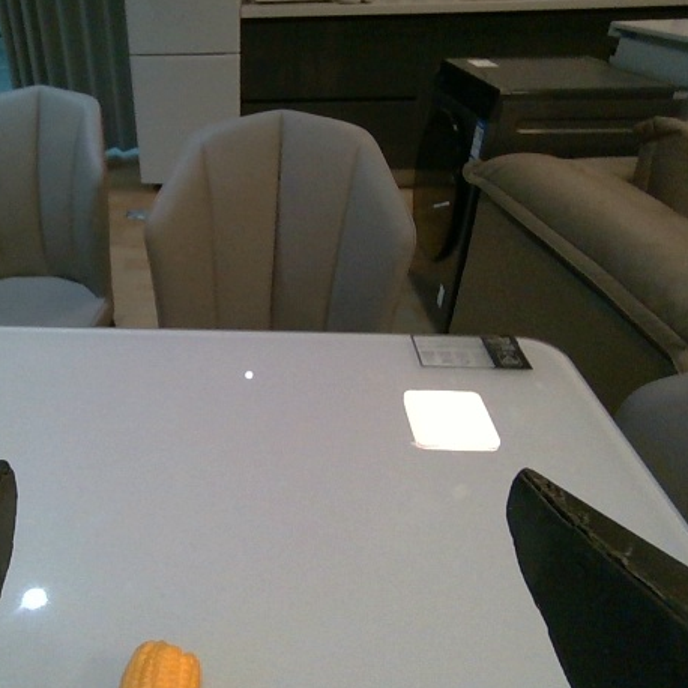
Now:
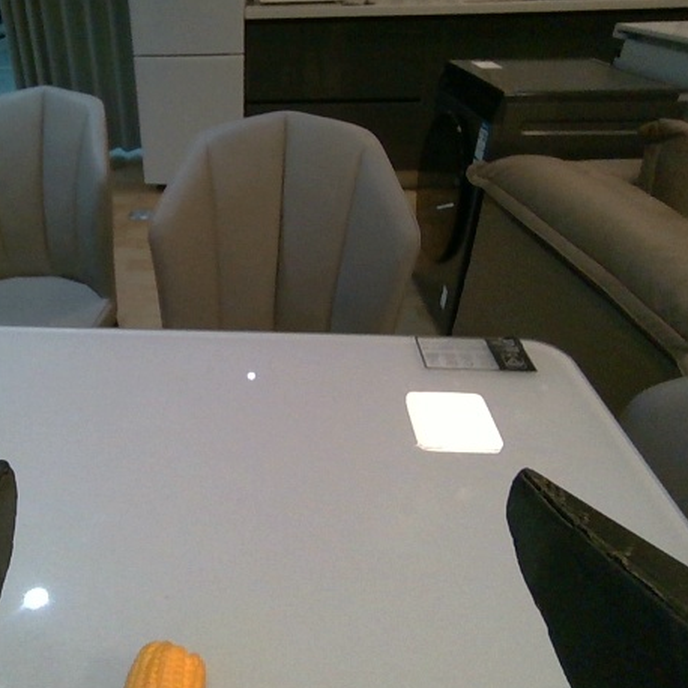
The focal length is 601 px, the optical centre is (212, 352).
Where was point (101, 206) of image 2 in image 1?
[97, 206]
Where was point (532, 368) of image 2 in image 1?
[528, 366]
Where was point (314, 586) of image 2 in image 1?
[310, 585]
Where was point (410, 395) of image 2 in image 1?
[408, 394]
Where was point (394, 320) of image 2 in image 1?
[390, 319]
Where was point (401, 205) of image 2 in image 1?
[397, 203]
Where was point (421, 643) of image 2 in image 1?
[417, 641]
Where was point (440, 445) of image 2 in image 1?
[438, 443]
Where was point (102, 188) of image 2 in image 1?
[98, 188]
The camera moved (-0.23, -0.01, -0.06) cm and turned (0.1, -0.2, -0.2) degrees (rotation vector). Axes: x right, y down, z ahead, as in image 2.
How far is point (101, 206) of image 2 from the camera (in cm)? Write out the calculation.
Same point in image 1: (97, 206)
Lens distortion: small
Corrected for the turn = (97, 206) rotated by (-0.1, 0.2, 0.2) degrees = (100, 207)
Disparity in x = 100 - 101 = -1 px, too small to triangulate
Depth ≈ 127.4 cm
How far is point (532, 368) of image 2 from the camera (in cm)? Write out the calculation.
Same point in image 1: (528, 366)
Lens distortion: small
Corrected for the turn = (528, 366) rotated by (-0.1, 0.2, 0.2) degrees = (531, 368)
Disparity in x = 531 - 532 = -1 px, too small to triangulate
Depth ≈ 75.5 cm
